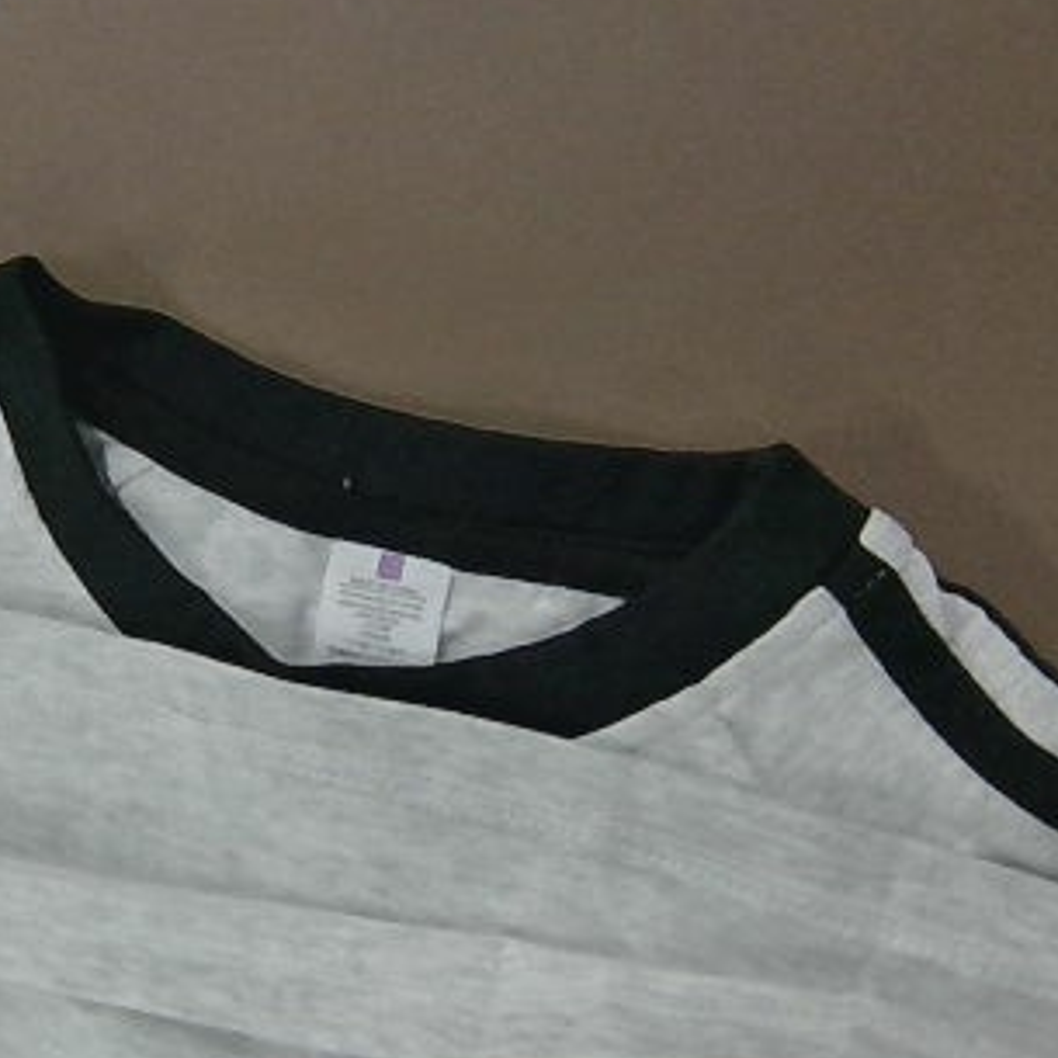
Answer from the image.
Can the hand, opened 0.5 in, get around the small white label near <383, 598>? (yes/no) No
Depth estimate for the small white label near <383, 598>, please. 323 mm
